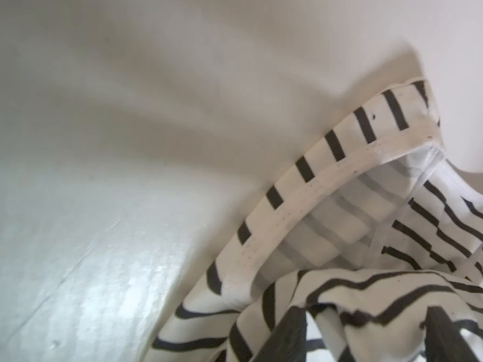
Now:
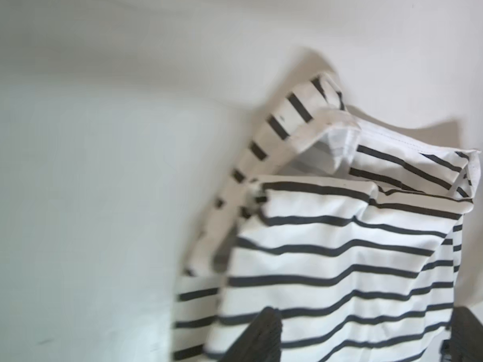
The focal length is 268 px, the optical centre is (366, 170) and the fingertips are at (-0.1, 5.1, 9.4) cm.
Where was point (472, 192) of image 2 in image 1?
out of view
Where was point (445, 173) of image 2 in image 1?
[480, 224]
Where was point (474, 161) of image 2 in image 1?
out of view
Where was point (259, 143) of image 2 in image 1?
[339, 137]
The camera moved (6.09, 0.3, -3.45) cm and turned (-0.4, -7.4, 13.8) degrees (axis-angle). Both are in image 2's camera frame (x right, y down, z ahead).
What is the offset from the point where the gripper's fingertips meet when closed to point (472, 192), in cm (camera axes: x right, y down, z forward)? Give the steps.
Same point in image 1: out of view, so can't triangulate
Depth by eye ≈ 27.1 cm
Right of the camera = (x - centre x) × depth / focal length = (472 - 366) × 27.1 / 268 = 10.7 cm
Down from the camera = (y - centre y) × depth / focal length = (192 - 170) × 27.1 / 268 = 2.2 cm
From the fingertips = (right, down, depth) - fingertips = (10.7, 2.2, 27.1) - (-0.1, 5.1, 9.4) = (10.8, -2.9, 17.7) cm
If I closed now, would that point be between the fingertips? no
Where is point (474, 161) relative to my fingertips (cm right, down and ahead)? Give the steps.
Same point in image 1: out of view, so can't triangulate
Depth by eye ≈ 27.3 cm
Right of the camera = (x - centre x) × depth / focal length = (474 - 366) × 27.3 / 268 = 11.0 cm
Down from the camera = (y - centre y) × depth / focal length = (161 - 170) × 27.3 / 268 = -0.9 cm
From the fingertips = (right, down, depth) - fingertips = (11.0, -0.9, 27.3) - (-0.1, 5.1, 9.4) = (11.1, -6.0, 17.9) cm
If I closed now, would that point be between the fingertips? no
